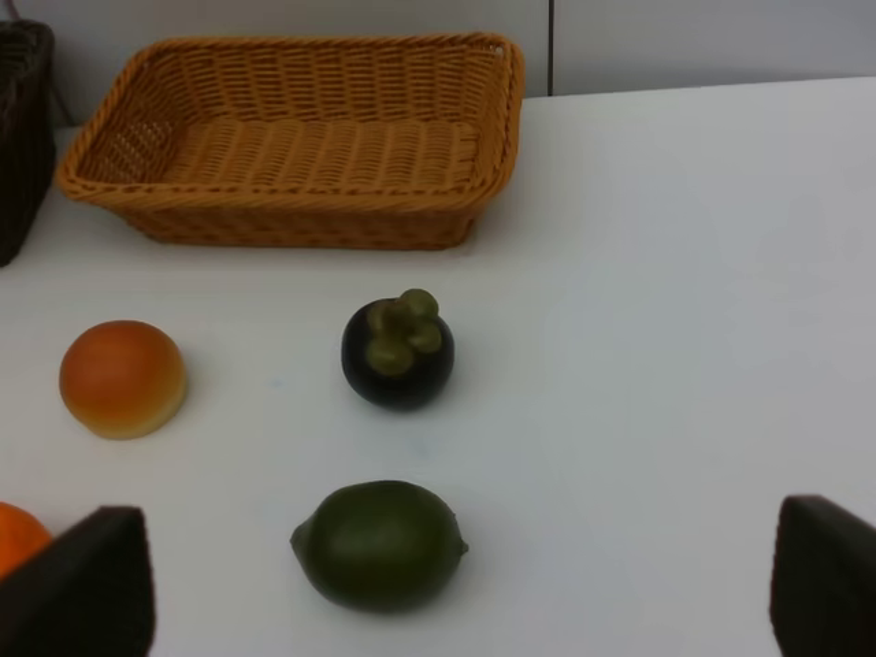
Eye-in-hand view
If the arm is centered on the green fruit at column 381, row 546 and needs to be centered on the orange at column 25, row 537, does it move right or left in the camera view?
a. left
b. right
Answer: a
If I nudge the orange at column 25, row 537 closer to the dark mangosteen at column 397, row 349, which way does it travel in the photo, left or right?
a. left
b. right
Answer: b
